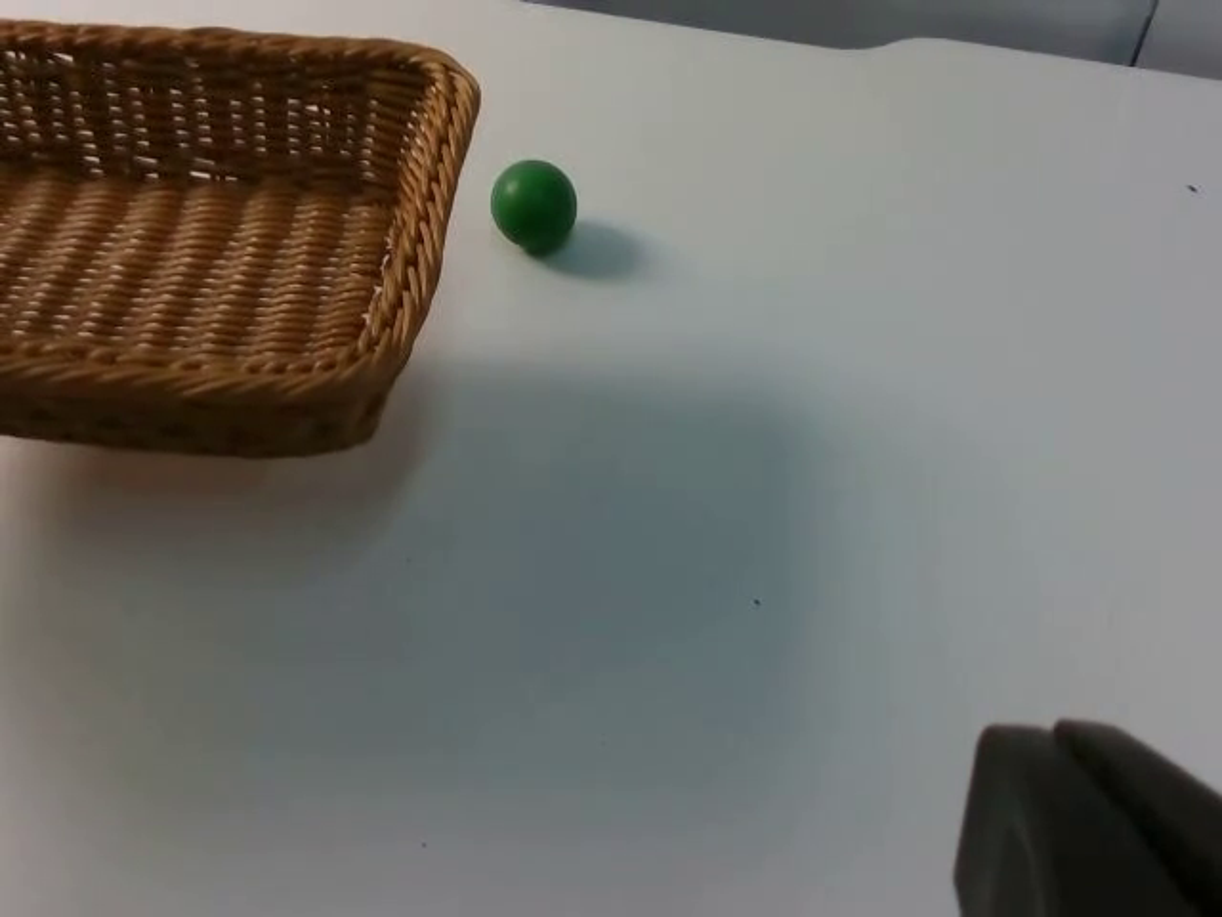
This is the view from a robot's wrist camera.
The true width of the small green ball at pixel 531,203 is 4.3 centimetres.
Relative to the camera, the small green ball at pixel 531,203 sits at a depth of 56.8 centimetres.
